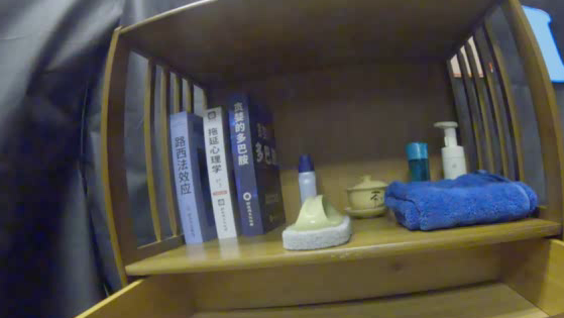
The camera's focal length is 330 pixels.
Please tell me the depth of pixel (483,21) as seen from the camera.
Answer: 0.43 m
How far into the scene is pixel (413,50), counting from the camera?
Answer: 0.62 m
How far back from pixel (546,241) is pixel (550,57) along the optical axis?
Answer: 0.40 m
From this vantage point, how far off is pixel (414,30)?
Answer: 0.53 m
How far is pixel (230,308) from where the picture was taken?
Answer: 0.45 m
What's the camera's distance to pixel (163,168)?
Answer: 0.54 m
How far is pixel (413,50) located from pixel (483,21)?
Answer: 0.20 m
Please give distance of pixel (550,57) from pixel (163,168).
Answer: 1.00 m
